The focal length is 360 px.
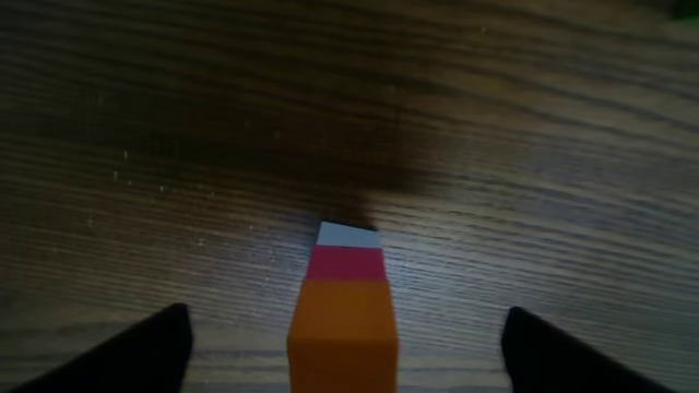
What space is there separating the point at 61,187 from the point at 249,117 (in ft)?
0.30

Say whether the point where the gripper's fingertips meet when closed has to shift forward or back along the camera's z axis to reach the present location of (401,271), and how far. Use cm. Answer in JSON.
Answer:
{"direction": "forward", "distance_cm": 6.5}

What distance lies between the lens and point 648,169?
0.14 meters

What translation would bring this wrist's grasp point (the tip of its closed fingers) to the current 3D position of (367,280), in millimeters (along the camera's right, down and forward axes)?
(7, -12, 6)

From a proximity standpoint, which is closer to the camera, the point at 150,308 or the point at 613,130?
the point at 613,130

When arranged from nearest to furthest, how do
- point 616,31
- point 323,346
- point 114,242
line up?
point 323,346 < point 616,31 < point 114,242

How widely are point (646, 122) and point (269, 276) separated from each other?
0.17 m

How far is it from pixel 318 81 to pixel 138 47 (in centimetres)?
7.2

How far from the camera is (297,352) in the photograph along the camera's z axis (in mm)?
78

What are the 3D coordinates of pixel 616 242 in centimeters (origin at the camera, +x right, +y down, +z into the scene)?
(12.1, 2.0, 15.4)

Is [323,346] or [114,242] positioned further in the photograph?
[114,242]

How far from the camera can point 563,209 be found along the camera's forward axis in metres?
0.15

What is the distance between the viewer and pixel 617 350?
0.17 metres

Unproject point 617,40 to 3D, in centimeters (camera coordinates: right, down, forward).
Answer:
(10.3, -5.9, 13.1)

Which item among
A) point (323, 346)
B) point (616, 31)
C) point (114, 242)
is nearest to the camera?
point (323, 346)

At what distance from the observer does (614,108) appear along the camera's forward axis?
13.8 centimetres

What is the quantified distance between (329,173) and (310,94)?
3.3cm

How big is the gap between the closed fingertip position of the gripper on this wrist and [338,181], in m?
0.07

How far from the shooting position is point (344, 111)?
142 millimetres

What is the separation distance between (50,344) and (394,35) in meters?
0.22

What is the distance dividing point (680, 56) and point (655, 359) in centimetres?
14.0

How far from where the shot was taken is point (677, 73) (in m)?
0.13

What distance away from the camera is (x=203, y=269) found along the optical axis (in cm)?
16.4

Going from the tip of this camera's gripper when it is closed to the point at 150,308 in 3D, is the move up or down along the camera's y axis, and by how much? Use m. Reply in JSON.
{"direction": "down", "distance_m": 0.018}

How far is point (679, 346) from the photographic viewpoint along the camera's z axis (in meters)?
0.17

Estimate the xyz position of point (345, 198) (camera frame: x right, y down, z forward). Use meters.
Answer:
(0.002, 0.000, 0.152)
